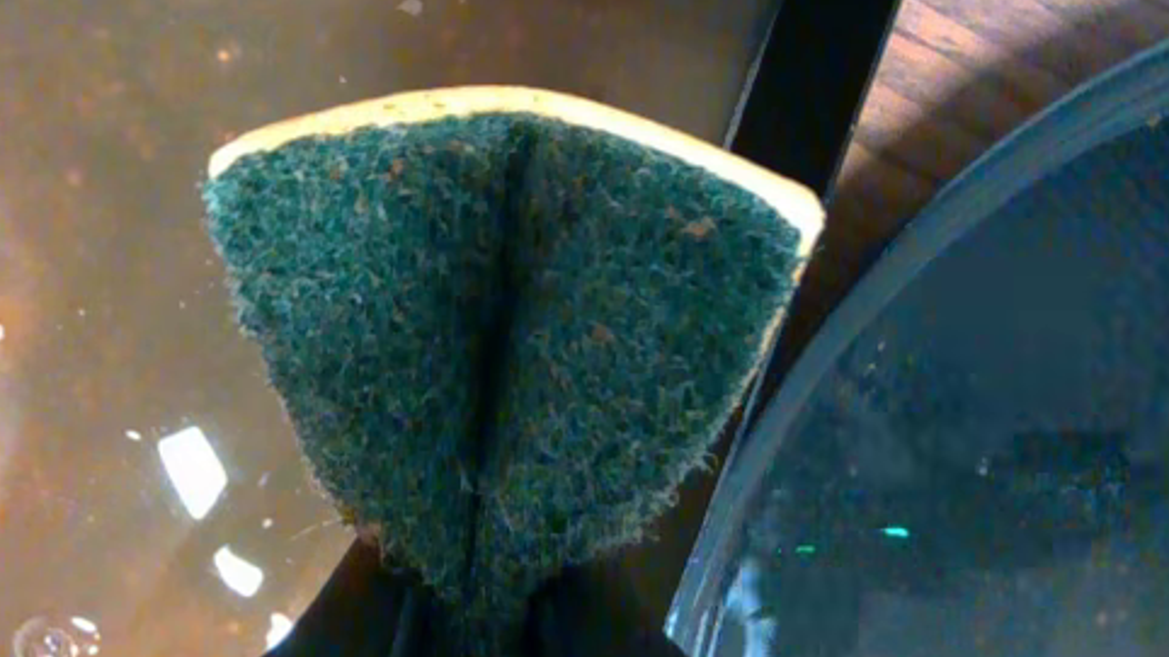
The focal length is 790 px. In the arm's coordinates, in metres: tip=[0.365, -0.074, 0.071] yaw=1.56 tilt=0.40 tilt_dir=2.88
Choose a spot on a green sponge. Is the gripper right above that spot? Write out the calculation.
Green sponge: pixel (515, 263)
Going straight down, the gripper lands at: (470, 507)
Offset right in the picture ~ 0.002 m
Offset up in the picture ~ 0.033 m
Picture right, in the arm's axes = (cos(yaw), sin(yaw)) = (cos(1.56), sin(1.56)) = (0.011, 1.000)
Picture up, in the arm's axes = (-sin(yaw), cos(yaw)) = (-1.000, 0.011)
Move = offset right * picture right + offset up * picture up = 0.002 * (0.011, 1.000) + 0.033 * (-1.000, 0.011) = (-0.033, 0.002) m
New position = tip + move = (0.365, -0.074) + (-0.033, 0.002) = (0.332, -0.072) m
Distance to move = sqrt((-0.033)**2 + 0.002**2) = 0.033 m
Lined up (within 0.02 m)? 0.033 >= 0.02, so no
